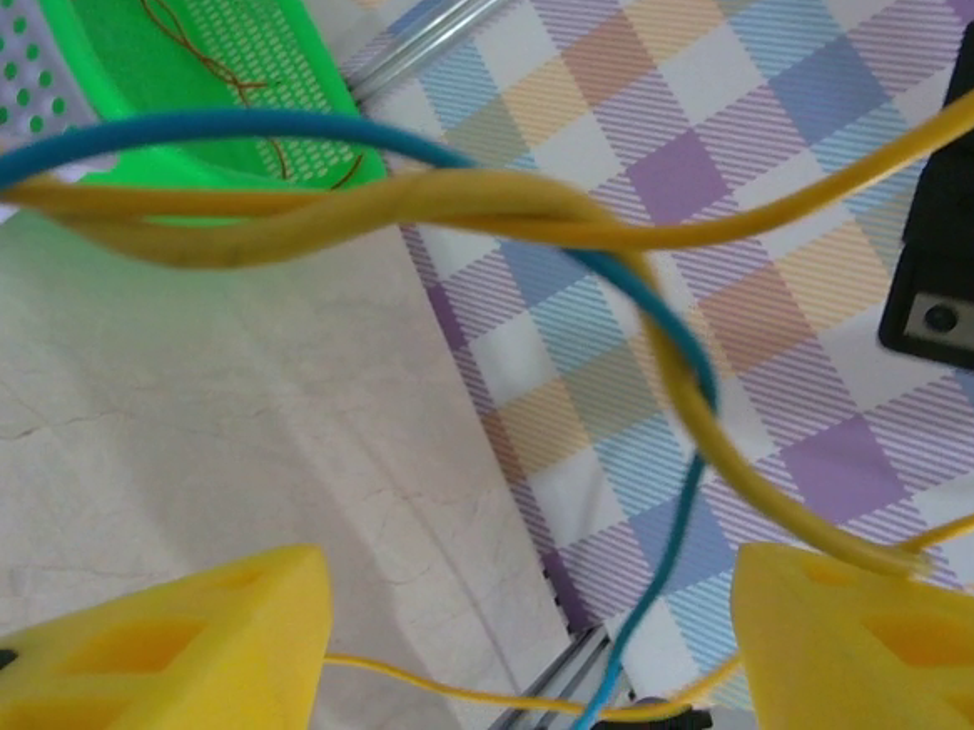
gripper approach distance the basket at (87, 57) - 24 centimeters
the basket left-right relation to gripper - left
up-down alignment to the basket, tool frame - 6 centimeters up
